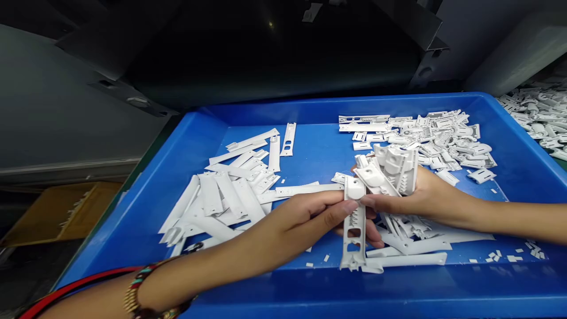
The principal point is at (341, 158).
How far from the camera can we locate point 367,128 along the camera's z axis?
0.305m

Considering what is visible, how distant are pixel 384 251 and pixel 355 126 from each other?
10.92 inches

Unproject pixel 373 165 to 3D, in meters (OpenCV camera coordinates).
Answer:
(0.027, 0.008, 0.120)

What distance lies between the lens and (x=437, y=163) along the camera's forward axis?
26.1 centimetres

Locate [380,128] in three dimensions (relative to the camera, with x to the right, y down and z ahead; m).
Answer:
(0.084, -0.083, 0.305)

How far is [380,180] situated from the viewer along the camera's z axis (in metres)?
0.122

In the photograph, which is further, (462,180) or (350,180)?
(462,180)

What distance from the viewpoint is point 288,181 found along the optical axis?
0.262 metres

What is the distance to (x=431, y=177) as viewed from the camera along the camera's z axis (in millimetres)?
135

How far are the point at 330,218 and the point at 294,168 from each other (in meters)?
0.185

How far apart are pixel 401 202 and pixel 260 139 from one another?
0.307 metres

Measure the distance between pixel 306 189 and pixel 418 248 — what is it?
0.596 ft

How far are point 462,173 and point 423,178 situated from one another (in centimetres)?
19.6

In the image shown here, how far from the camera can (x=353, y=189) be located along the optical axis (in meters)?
0.127

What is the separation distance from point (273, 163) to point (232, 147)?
10.5cm

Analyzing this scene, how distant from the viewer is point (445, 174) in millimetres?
247

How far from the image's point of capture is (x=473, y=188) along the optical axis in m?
0.248

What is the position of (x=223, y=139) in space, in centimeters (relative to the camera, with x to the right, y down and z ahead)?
(-25.9, -5.4, 31.7)

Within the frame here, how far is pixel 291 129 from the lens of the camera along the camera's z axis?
32.1 cm
